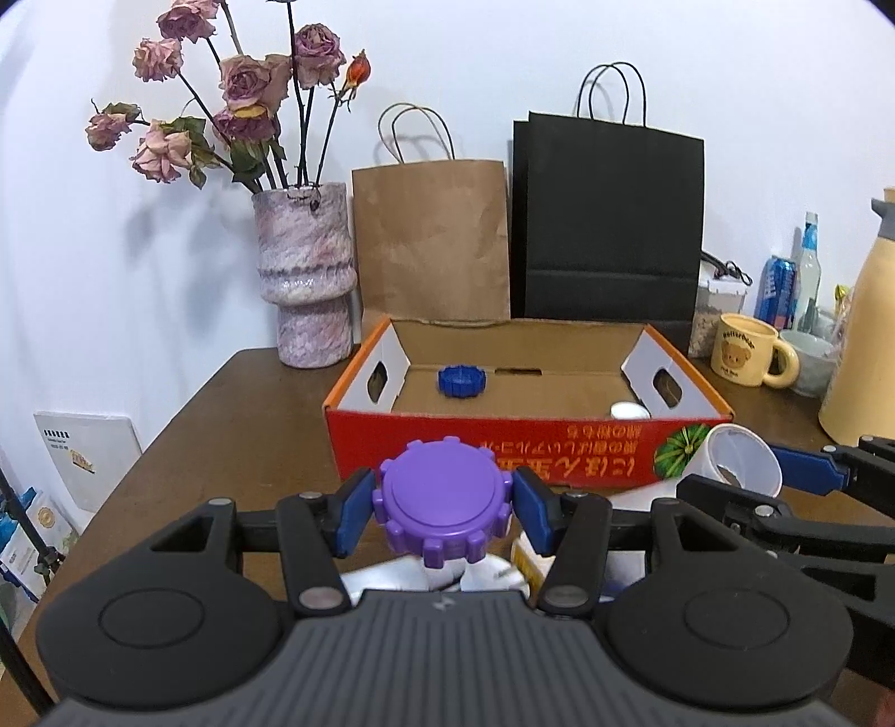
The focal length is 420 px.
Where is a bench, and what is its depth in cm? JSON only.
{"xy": [224, 442], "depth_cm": 38.9}
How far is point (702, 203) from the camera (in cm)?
45.4
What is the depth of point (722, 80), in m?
0.461
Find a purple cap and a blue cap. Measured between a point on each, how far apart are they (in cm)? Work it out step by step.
Purple cap: pixel (443, 508), depth ≈ 13.8 cm
Blue cap: pixel (461, 382), depth ≈ 46.1 cm
Offset across the image ≈ 4.1 cm
Depth offset = 46.1 − 13.8 = 32.3 cm
Distance = √(offset across the image² + depth offset²) = √(4.1² + 32.3²) = 32.6 cm
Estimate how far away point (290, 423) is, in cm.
42.6
